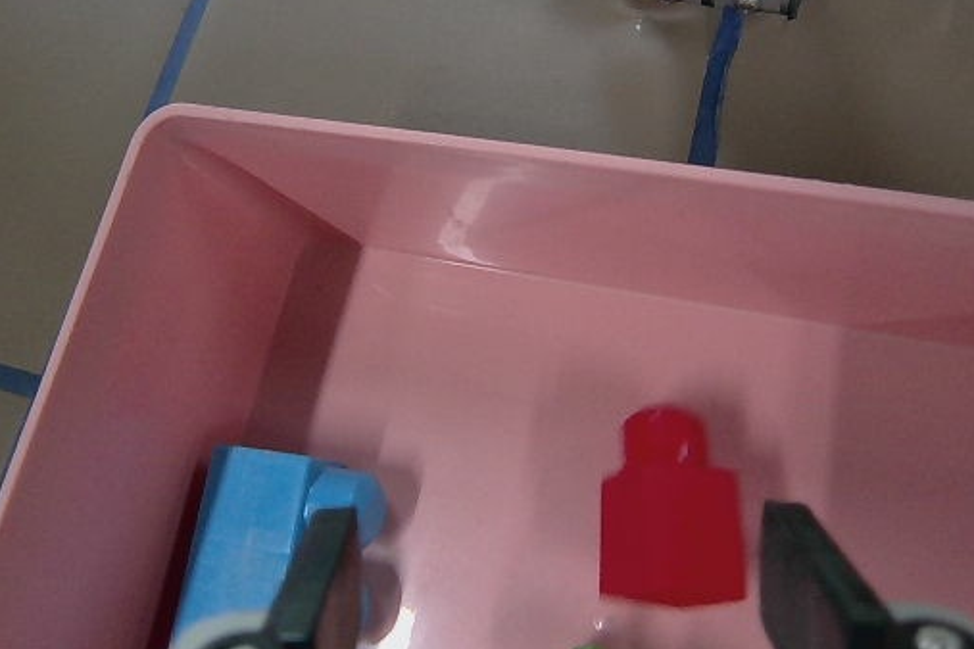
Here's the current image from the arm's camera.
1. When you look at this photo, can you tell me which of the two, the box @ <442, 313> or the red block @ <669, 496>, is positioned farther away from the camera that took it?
the box
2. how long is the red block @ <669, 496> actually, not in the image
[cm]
about 6.2 cm
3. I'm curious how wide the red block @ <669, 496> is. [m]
about 0.043 m
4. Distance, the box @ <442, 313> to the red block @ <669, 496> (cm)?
about 10.8 cm
